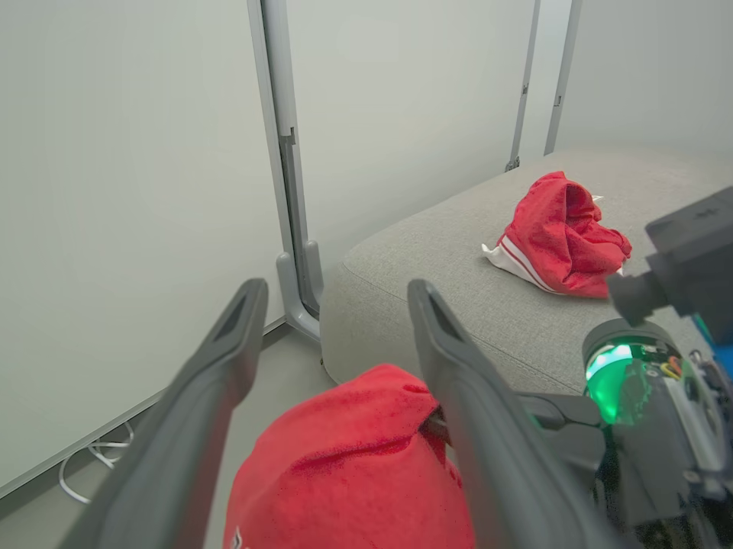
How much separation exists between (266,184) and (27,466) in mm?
623

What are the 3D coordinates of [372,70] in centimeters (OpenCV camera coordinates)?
(1.5, -45.5, 81.3)

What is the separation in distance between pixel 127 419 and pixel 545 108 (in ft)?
5.178

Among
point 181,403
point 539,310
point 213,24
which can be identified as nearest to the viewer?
point 181,403

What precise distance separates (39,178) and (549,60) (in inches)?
58.69

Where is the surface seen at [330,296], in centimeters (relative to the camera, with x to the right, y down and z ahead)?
(-5.8, 3.5, 60.1)

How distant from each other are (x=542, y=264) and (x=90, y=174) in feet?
1.992

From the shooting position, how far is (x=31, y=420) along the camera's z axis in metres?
0.541

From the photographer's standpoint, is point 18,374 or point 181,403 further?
point 18,374

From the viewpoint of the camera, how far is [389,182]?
1.004 m

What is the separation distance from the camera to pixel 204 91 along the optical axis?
57.3 centimetres

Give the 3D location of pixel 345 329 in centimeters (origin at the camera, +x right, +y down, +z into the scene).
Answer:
(-3.2, 8.5, 57.4)

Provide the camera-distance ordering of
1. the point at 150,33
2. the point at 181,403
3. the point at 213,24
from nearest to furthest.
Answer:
1. the point at 181,403
2. the point at 150,33
3. the point at 213,24

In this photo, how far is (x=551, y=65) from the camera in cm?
128.7

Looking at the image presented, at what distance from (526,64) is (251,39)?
1.085m

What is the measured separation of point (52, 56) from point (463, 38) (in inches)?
37.79

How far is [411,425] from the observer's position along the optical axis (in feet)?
0.436

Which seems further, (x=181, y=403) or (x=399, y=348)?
(x=399, y=348)

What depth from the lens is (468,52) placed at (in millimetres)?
1045

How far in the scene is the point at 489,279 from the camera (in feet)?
1.583

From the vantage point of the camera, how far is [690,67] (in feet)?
3.372

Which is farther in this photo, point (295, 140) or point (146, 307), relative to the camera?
point (295, 140)

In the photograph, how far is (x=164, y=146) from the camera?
1.828 ft
